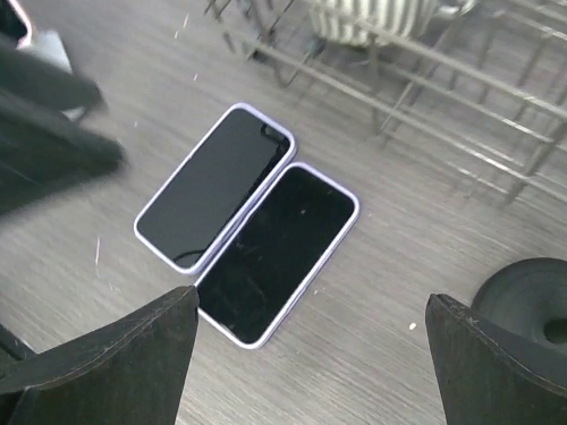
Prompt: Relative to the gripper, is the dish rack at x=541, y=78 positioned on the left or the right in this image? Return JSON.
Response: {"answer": "right"}

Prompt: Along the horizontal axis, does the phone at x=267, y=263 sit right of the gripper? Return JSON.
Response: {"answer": false}

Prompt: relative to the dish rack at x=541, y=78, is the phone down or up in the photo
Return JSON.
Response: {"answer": "down"}

